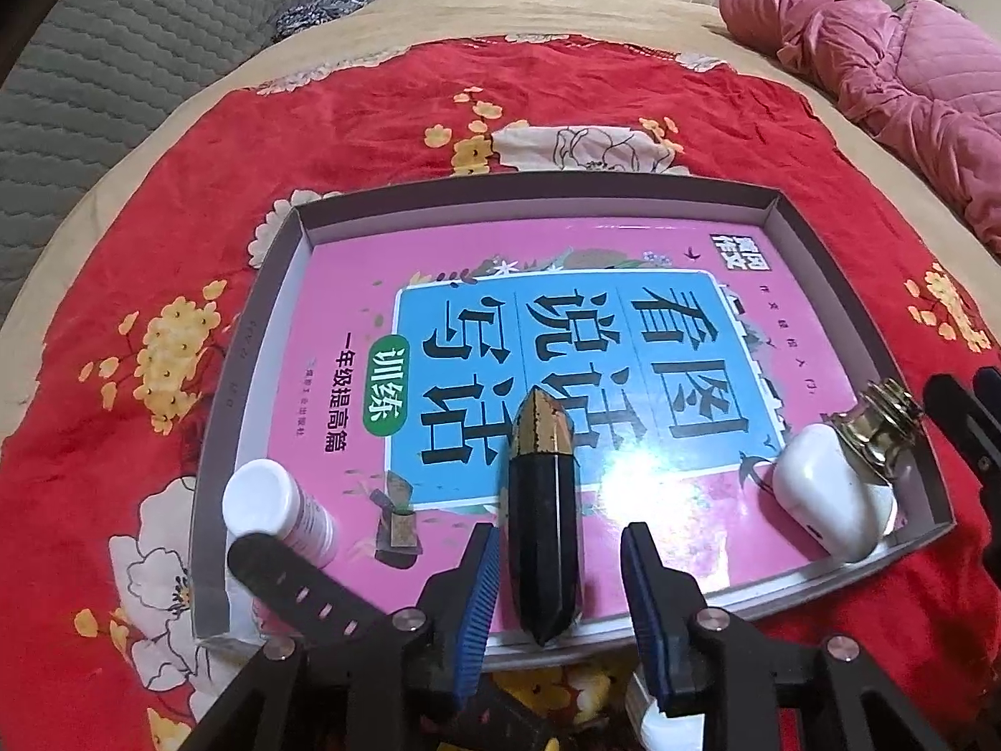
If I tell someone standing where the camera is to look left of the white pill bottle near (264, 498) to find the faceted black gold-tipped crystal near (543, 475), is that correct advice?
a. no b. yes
a.
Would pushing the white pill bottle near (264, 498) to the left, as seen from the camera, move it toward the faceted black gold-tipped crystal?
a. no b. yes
a.
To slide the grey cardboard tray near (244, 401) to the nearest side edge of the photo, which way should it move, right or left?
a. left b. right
a.
